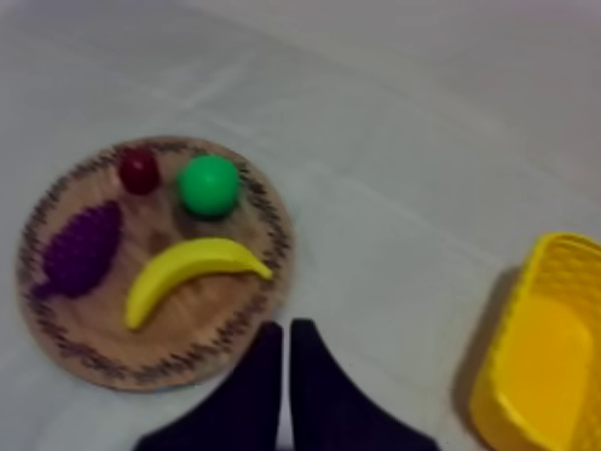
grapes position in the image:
(80, 249)
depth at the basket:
42.5 cm
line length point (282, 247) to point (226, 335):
10.7 cm
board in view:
YES
